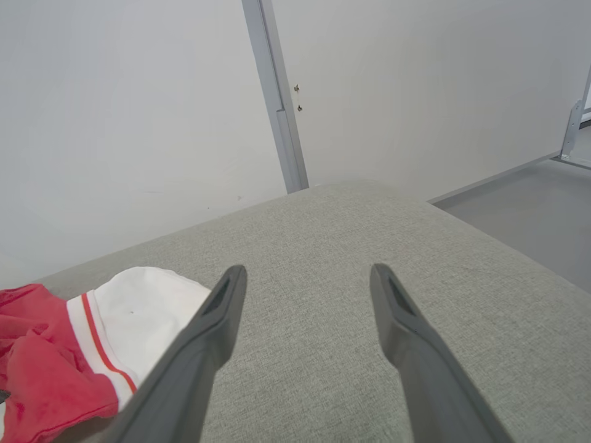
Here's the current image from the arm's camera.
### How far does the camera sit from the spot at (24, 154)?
Around 18.8 inches

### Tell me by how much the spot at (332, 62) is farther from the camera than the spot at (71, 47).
Around 7.5 inches

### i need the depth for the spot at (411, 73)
Around 27.8 inches

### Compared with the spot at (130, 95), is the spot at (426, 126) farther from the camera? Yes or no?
Yes

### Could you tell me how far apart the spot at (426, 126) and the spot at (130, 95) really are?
Around 26.8 inches

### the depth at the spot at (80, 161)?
Around 20.2 inches

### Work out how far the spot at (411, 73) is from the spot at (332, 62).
Around 8.3 inches

